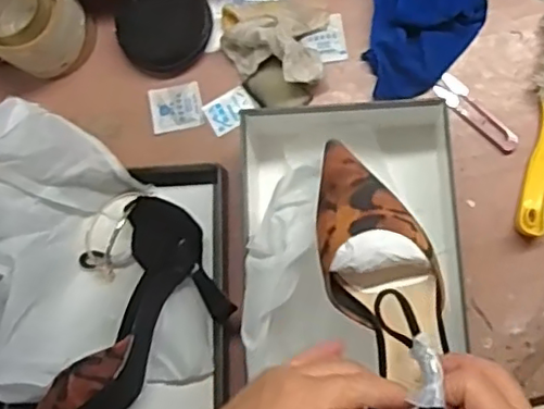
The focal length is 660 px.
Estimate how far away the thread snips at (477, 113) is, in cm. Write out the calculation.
Endpoints: (438, 80), (513, 153)
Physical size ≈ 10.1 cm
Size in pixels = √((513 − 438)² + (153 − 80)²) = 105 px
Depth = focal length × physical size ÷ size in pixels = 660 × 10.1 ÷ 105 = 63.5 cm
